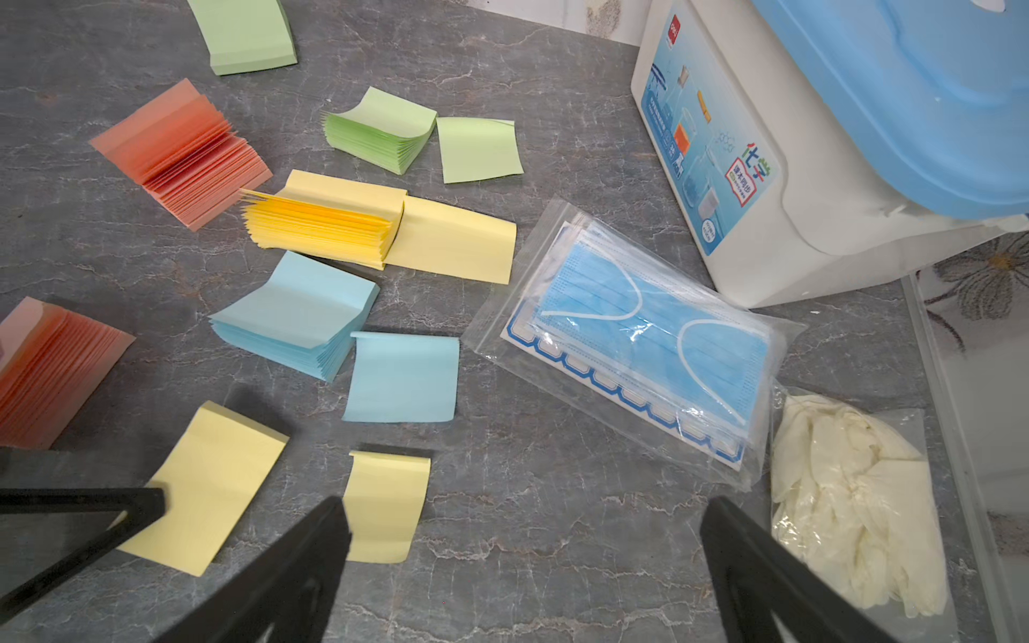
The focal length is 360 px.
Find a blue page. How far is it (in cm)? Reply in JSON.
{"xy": [400, 379], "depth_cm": 27.5}
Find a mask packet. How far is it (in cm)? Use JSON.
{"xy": [640, 345], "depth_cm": 29.3}
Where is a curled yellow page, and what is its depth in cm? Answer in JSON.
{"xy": [386, 505], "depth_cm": 24.2}
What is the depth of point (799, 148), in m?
0.210
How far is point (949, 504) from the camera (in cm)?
28.0
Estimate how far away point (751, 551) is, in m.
0.079
